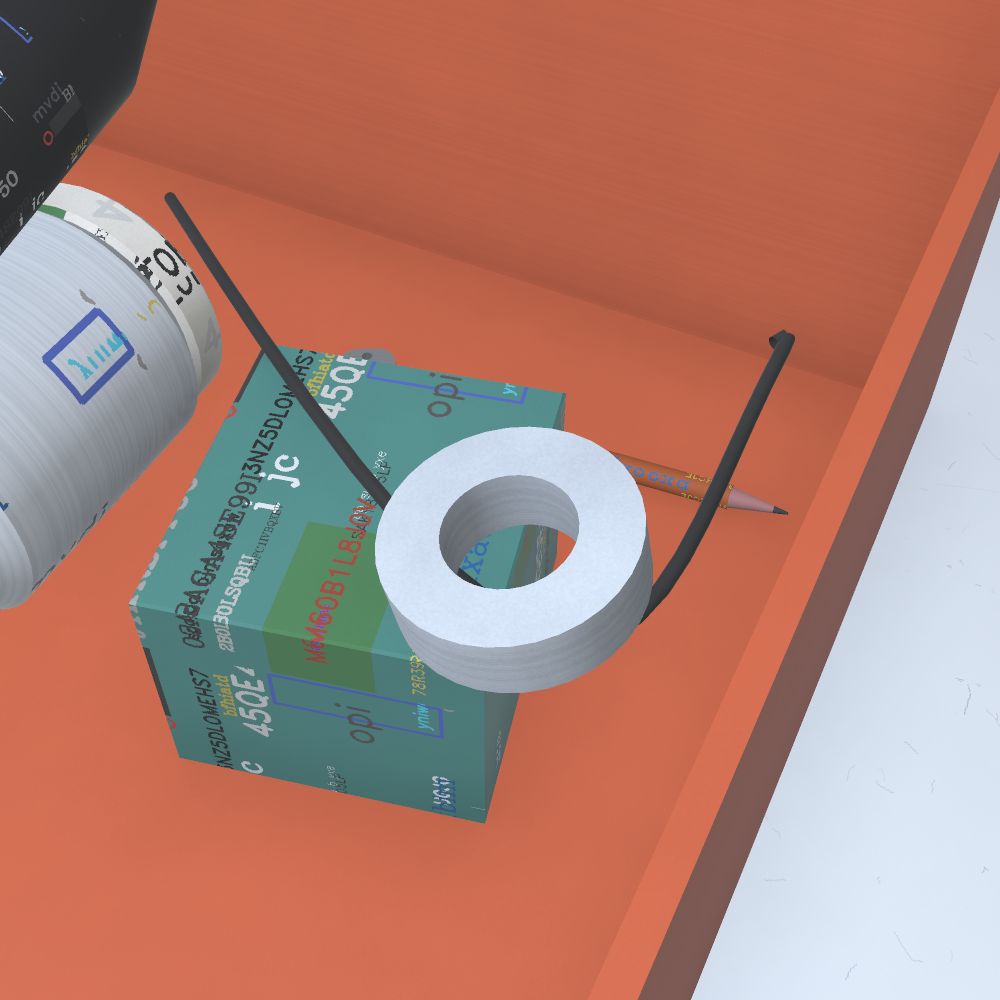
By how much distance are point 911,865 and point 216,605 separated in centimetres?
20.8

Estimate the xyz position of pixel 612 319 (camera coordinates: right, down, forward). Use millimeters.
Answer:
(44, -71, 533)

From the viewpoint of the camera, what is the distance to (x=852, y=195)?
45.3 centimetres

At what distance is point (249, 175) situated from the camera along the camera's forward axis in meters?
0.58

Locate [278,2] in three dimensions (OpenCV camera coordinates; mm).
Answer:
(-83, -186, 507)

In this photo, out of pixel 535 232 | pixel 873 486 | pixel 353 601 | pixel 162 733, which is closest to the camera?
pixel 873 486

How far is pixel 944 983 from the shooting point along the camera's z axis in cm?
36.1

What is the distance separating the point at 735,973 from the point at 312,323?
0.29m

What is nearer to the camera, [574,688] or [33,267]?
[33,267]

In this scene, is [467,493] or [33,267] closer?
[467,493]

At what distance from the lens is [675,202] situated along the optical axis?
488mm

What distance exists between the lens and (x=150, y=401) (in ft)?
1.25

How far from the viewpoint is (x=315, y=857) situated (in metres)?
0.38

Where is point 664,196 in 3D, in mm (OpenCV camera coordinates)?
(59, -109, 488)

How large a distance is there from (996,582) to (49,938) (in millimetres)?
313

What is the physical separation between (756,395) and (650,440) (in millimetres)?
136

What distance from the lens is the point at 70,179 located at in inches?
23.33

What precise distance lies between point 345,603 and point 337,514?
0.099ft

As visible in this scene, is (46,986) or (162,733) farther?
(162,733)

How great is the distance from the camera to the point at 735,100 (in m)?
0.45

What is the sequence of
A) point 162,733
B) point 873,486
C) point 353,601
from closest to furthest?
point 873,486
point 353,601
point 162,733

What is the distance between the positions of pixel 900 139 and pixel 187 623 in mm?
268

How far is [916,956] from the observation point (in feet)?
1.20
